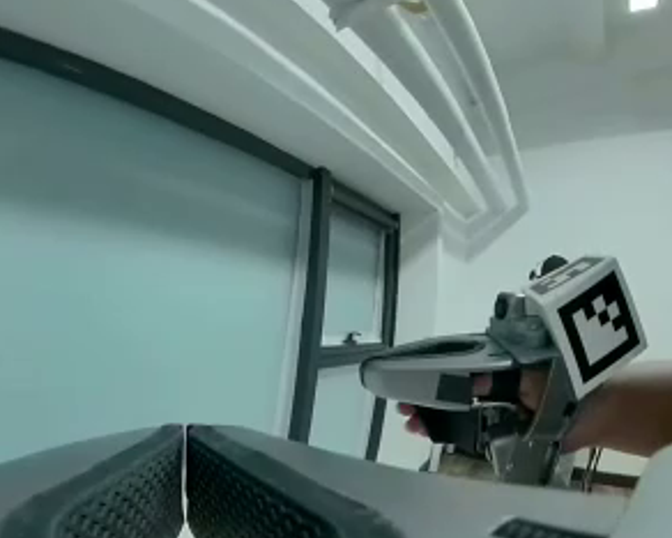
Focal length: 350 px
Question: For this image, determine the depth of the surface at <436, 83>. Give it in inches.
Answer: 54.5

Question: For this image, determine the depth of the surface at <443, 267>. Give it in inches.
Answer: 95.4

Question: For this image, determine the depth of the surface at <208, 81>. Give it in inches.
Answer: 37.2

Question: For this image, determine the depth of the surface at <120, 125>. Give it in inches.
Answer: 34.8

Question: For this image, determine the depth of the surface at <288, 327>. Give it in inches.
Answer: 63.6

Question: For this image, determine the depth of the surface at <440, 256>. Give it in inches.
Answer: 93.7

